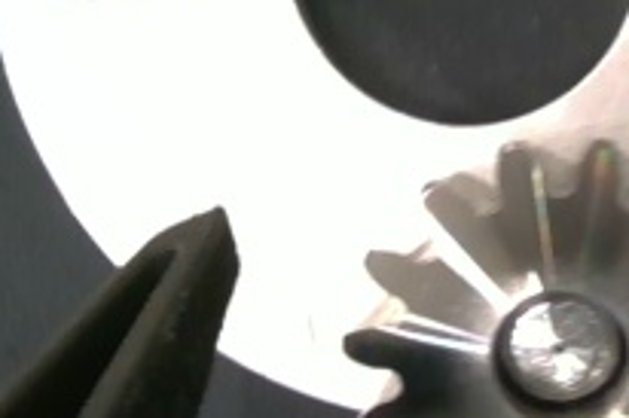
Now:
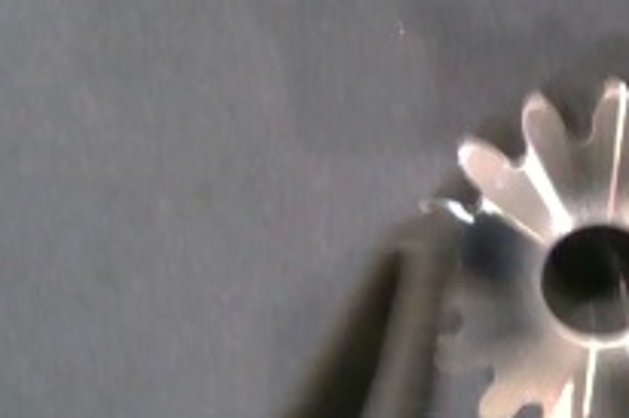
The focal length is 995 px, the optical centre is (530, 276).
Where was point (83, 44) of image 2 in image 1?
out of view
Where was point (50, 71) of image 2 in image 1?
out of view
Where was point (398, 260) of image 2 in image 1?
on the gripper
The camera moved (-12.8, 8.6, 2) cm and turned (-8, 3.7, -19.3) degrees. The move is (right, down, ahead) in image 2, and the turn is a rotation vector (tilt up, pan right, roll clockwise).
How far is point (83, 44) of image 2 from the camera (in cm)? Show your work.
Same point in image 1: out of view, so can't triangulate
Depth by eye ≈ 15.7 cm
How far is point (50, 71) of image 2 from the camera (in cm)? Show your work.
Same point in image 1: out of view, so can't triangulate
Depth by eye ≈ 15.8 cm
